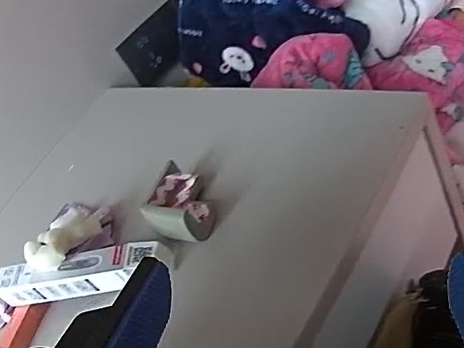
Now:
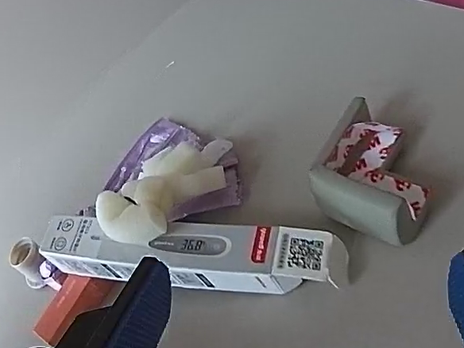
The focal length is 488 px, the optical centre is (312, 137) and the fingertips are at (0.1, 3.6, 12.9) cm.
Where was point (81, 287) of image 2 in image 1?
[23, 314]
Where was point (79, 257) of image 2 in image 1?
[18, 287]
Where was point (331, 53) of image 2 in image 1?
[167, 139]
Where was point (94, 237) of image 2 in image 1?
[27, 273]
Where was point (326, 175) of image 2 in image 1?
[150, 208]
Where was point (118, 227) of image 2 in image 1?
[38, 261]
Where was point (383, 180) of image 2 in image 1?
[186, 206]
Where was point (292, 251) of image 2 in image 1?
[134, 255]
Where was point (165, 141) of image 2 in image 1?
[65, 212]
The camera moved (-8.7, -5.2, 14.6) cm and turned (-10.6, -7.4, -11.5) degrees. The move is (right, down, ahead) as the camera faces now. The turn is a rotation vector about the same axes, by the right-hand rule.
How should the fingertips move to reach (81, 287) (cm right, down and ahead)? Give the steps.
Match in image 1: (23, 314)
Lens distortion: too large to triangulate
Depth by eye: about 25.1 cm
Right of the camera: about -13.4 cm
Down from the camera: about 8.7 cm
From the fingertips = (right, down, depth) - fingertips = (-13.4, 8.7, 25.1) - (0.1, 3.6, 12.9) = (-13.5, 5.1, 12.2) cm
Would closing now pinch that exact spot? no
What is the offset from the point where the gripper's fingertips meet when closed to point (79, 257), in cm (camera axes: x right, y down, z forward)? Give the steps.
Match in image 1: (18, 287)
Lens distortion: too large to triangulate
Depth by eye: about 23.2 cm
Right of the camera: about -12.4 cm
Down from the camera: about 6.4 cm
From the fingertips = (right, down, depth) - fingertips = (-12.4, 6.4, 23.2) - (0.1, 3.6, 12.9) = (-12.5, 2.8, 10.3) cm
Would closing now pinch that exact spot? no
